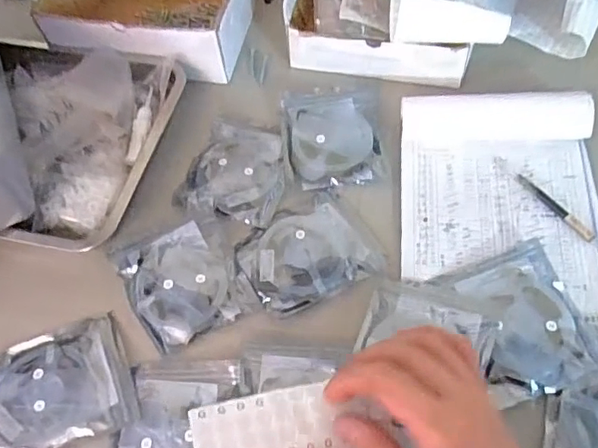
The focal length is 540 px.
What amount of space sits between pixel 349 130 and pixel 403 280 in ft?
0.693

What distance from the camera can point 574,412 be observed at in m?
0.488

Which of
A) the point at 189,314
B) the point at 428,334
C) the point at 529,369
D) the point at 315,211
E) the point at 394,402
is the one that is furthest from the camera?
the point at 315,211

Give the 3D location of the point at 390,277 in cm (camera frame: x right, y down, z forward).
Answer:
(9.9, 5.8, 58.1)

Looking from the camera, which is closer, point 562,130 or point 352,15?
point 562,130

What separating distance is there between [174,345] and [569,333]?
0.396 metres

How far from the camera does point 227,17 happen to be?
0.708m

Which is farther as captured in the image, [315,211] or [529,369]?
[315,211]

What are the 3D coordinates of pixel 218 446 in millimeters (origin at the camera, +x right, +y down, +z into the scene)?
(-47, 130, 311)

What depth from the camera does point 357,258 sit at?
59.1 centimetres

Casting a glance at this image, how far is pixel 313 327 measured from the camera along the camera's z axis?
559 mm

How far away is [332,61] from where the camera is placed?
2.316 feet

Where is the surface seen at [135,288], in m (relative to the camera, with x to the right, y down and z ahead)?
(-0.178, 0.071, 0.588)

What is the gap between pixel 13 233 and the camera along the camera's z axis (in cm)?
60.9

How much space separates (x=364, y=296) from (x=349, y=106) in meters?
0.262

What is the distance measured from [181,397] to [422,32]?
0.491 m

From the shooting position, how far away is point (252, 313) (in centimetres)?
56.7

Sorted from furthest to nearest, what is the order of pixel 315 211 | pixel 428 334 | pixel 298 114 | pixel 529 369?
pixel 298 114 > pixel 315 211 > pixel 529 369 > pixel 428 334

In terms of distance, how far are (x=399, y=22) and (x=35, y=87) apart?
0.467m

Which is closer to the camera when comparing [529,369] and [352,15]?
[529,369]

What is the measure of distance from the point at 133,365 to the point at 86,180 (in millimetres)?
230

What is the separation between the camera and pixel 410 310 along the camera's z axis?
1.821 ft

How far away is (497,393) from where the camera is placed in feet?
1.634
